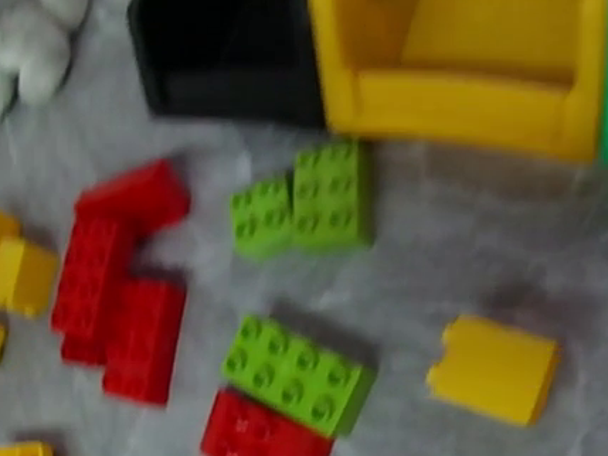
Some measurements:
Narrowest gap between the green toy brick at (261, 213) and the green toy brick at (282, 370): 4 centimeters
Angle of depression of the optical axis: 56 degrees
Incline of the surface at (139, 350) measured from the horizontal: 10 degrees
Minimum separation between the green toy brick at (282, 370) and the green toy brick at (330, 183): 4 centimeters
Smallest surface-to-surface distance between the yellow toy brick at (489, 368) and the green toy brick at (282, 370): 3 centimeters
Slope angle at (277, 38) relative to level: 1 degree
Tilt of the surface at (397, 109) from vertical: 52 degrees
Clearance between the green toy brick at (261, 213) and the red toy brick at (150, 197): 4 centimeters
